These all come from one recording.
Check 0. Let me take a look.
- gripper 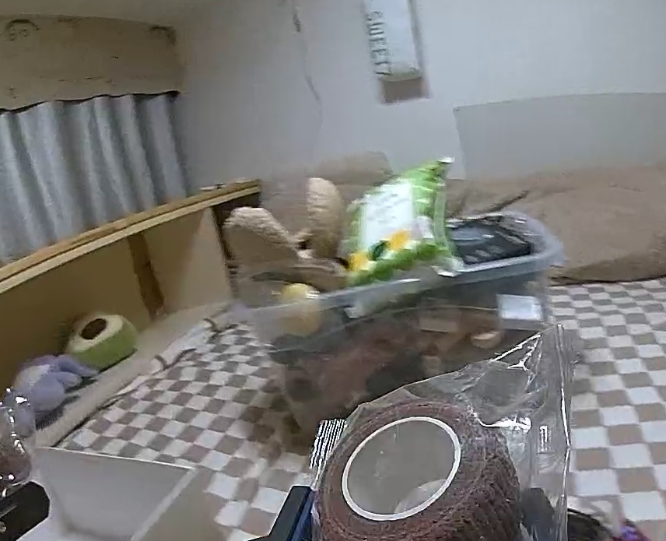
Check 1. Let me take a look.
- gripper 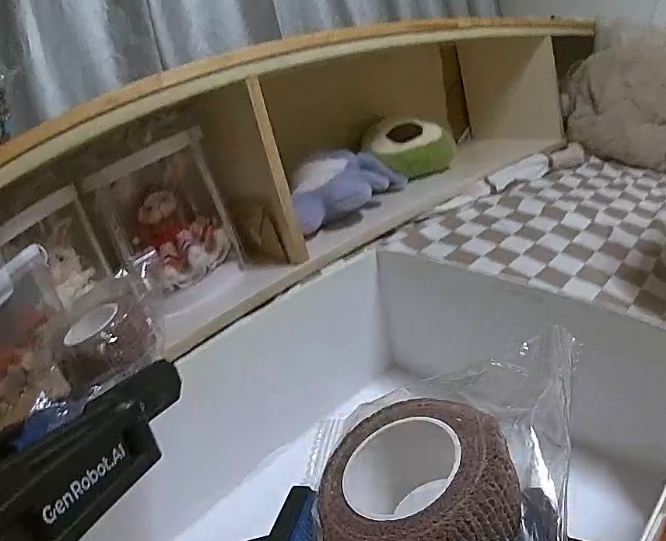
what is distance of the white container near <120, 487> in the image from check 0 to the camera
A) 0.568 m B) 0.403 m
B)

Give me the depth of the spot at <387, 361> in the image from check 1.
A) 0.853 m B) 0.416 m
B)

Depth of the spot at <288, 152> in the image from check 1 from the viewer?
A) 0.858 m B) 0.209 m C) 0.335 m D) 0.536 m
A)

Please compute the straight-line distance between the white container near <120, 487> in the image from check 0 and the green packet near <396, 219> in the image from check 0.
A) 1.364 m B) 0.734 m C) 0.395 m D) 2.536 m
C)

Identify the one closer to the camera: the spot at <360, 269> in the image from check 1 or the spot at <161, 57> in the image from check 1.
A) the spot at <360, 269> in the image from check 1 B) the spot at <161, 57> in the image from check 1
A)

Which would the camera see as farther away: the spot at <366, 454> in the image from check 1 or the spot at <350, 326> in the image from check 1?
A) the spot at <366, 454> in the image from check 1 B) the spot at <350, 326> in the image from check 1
B)

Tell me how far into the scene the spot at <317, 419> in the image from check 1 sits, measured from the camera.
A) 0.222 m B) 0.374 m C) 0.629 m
B)

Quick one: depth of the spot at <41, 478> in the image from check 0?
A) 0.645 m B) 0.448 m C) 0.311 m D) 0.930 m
B)

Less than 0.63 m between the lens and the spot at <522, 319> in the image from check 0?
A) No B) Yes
B)

